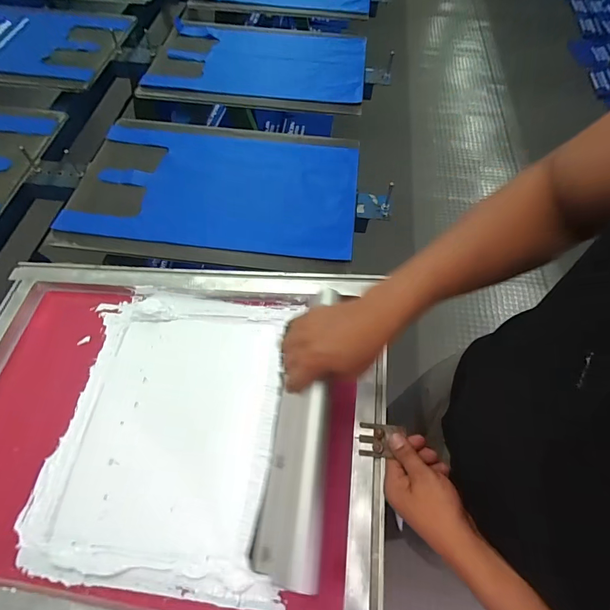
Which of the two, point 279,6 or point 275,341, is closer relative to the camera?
point 275,341

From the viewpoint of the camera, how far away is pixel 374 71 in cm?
101.3

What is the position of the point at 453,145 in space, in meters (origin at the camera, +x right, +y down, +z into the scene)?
(0.851, -0.915, 2.075)

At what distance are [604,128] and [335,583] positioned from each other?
51.6 cm

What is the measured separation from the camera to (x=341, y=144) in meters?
0.86

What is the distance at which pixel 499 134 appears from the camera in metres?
2.19

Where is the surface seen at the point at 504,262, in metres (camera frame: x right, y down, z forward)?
(0.213, -0.045, 0.386)

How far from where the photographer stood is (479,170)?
1940 millimetres

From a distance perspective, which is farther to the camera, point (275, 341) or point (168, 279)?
point (168, 279)

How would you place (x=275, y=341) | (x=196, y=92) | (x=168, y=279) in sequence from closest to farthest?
1. (x=275, y=341)
2. (x=168, y=279)
3. (x=196, y=92)

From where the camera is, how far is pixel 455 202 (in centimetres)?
185.5

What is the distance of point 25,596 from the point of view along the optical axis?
400 mm

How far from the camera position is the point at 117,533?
43.8cm

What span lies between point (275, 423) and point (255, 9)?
134.8cm

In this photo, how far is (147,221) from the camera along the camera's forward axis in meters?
0.75

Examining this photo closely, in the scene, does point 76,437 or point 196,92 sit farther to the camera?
point 196,92

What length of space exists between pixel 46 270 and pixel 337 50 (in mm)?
980

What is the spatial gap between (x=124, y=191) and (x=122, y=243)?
141mm

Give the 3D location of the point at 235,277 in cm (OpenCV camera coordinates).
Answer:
(-11.2, -4.5, 58.4)

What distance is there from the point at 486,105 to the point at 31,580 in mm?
2860

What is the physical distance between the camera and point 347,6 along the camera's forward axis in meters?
1.24

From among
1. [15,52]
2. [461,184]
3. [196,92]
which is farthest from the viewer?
[461,184]

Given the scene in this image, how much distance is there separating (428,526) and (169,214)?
703 mm
